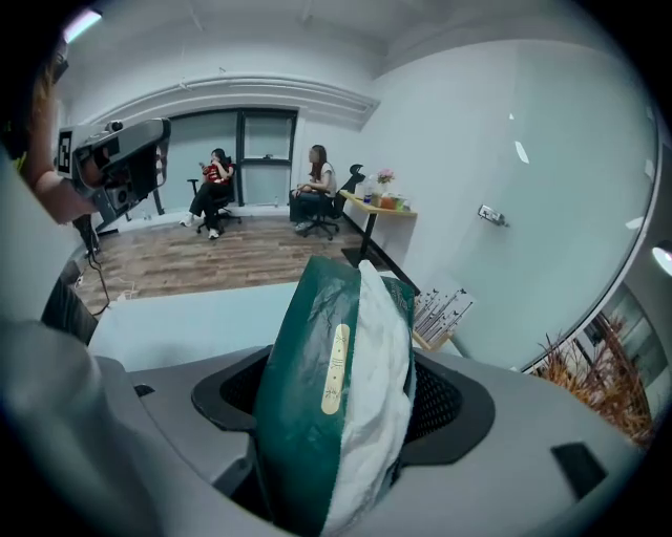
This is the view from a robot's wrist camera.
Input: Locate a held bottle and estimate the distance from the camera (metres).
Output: This image doesn't seem to have a held bottle in it.
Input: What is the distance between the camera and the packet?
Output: approximately 0.06 m
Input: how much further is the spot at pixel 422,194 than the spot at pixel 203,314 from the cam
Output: approximately 1.05 m
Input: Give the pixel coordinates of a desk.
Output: 383,209
